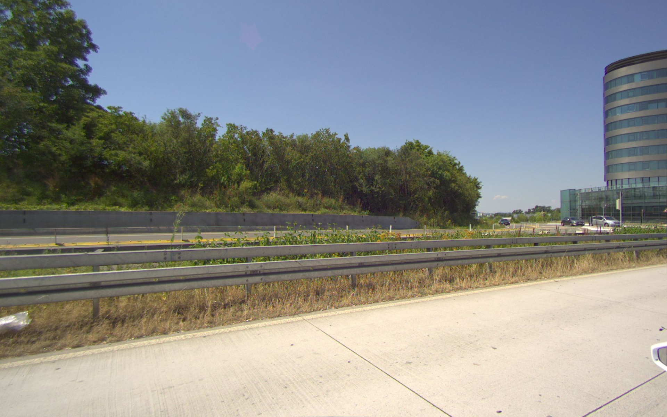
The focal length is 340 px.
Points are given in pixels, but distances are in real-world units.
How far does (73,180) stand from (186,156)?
20.3 feet

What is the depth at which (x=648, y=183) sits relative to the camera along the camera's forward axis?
253 feet

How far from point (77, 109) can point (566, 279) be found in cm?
2367

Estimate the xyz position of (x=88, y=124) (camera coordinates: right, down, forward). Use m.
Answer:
(-14.41, -4.81, 19.86)

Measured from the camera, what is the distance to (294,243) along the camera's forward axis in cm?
692

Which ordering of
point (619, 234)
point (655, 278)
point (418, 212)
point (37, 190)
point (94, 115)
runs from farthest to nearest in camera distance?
point (418, 212), point (94, 115), point (37, 190), point (619, 234), point (655, 278)

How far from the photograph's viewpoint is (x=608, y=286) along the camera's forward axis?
701 cm

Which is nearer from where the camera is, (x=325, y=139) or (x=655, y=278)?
(x=655, y=278)

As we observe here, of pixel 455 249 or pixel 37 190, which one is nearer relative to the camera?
pixel 455 249

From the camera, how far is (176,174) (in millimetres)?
20968

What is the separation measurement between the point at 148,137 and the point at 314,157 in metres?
12.6

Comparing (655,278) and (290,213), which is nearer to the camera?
(655,278)

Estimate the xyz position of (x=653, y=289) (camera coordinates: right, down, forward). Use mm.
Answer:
(6334, 1518, 6833)

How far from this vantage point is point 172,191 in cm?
2082

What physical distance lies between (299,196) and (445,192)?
2551 cm

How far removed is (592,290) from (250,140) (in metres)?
22.6

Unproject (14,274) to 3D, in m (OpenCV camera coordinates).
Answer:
(-4.74, 0.89, 5.03)

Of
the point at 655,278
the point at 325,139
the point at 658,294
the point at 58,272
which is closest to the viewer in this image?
the point at 58,272

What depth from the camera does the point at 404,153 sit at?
33567 mm

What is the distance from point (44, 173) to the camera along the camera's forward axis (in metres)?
17.8

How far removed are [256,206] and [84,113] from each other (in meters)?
10.7

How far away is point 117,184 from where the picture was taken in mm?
18878

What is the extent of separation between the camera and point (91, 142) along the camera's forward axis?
18391 mm
